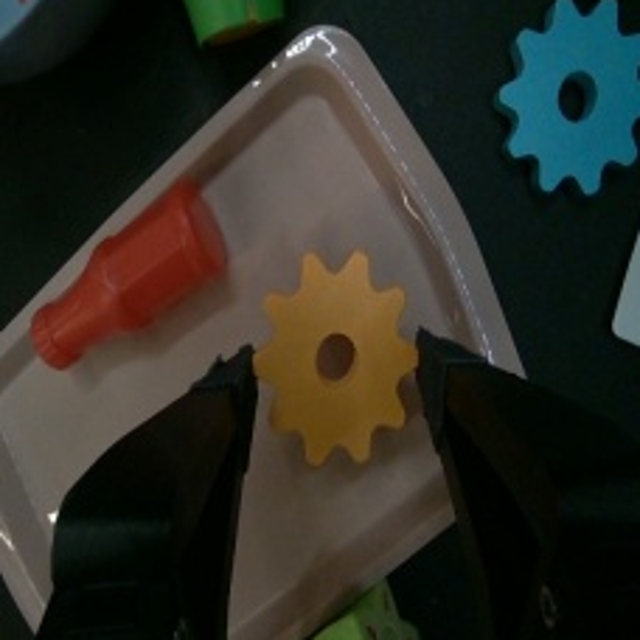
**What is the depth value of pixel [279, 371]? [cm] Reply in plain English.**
Its depth is about 12.5 centimetres.

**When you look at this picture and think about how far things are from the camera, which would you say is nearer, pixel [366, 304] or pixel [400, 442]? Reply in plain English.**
Pixel [366, 304], by the look of it.

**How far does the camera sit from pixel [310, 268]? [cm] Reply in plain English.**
Estimated at 12.4 centimetres.

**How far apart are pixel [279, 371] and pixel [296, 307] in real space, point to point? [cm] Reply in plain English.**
Around 1.5 centimetres.

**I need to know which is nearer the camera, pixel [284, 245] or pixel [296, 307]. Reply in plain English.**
The nearer one is pixel [296, 307].

